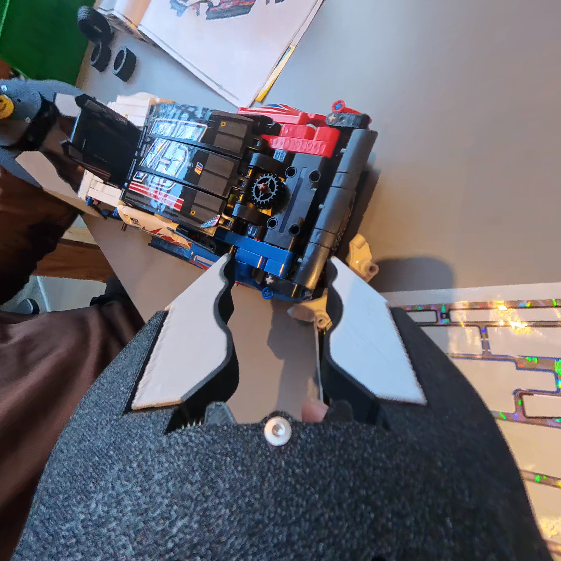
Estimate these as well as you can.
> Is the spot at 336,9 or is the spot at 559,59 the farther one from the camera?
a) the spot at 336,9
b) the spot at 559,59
a
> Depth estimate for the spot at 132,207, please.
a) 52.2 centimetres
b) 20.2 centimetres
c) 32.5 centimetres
b
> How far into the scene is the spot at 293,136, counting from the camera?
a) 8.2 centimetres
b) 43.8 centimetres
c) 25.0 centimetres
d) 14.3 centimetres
d
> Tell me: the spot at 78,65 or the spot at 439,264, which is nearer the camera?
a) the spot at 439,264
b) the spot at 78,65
a
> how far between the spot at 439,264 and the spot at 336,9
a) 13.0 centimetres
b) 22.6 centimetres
b
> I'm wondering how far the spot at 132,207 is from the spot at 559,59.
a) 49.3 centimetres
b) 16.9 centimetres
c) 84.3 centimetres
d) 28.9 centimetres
d
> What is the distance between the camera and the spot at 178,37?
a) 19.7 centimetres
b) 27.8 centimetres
b
